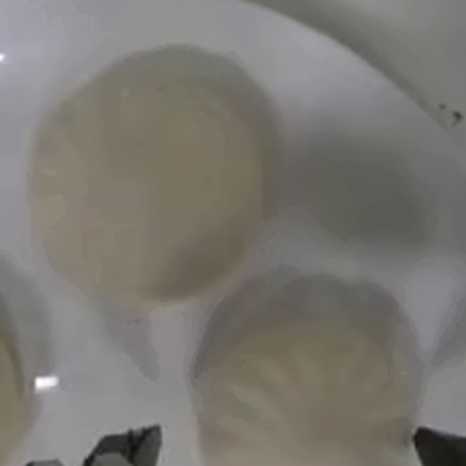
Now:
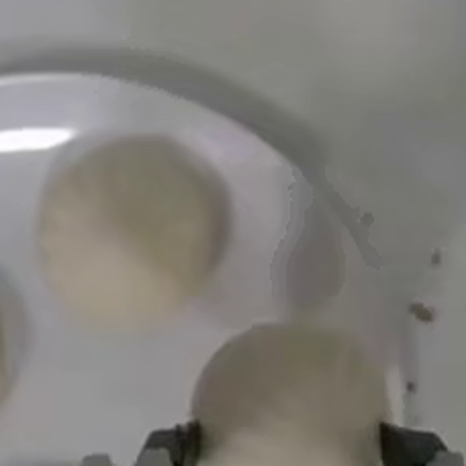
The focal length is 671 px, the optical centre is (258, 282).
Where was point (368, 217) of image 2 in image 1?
[460, 116]
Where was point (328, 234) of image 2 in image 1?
[410, 146]
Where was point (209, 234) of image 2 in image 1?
[256, 167]
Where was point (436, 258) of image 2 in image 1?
out of view
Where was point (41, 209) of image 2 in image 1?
[32, 170]
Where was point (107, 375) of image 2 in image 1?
[153, 372]
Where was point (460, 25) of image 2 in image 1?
out of view
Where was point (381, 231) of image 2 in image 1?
out of view
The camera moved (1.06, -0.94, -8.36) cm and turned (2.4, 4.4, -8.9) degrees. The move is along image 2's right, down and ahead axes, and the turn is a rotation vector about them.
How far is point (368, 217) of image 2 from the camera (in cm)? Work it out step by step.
Match in image 1: (460, 116)
Lens distortion: small
Corrected for the turn = (460, 116) rotated by (-2.4, -4.4, 8.9) degrees = (424, 177)
Shift in x = 424 − 368 = 56 px
Pixels from centre = 424 − 258 = 166 px
Depth = (focal length × move right − pixels from centre × move ahead) / shift = (671 × 1.06 − 166 × (-8.36)) / 56 = (711.26 − (-1387.76)) / 56 = 2099.02 / 56 = 37.5 cm
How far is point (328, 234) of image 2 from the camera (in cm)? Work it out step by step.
Match in image 1: (410, 146)
Lens distortion: small
Corrected for the turn = (410, 146) rotated by (-2.4, -4.4, 8.9) degrees = (373, 197)
Shift in x = 373 − 328 = 45 px
Pixels from centre = 373 − 258 = 115 px
Depth = (focal length × move right − pixels from centre × move ahead) / shift = (671 × 1.06 − 115 × (-8.36)) / 45 = (711.26 − (-961.4)) / 45 = 1672.66 / 45 = 37.2 cm
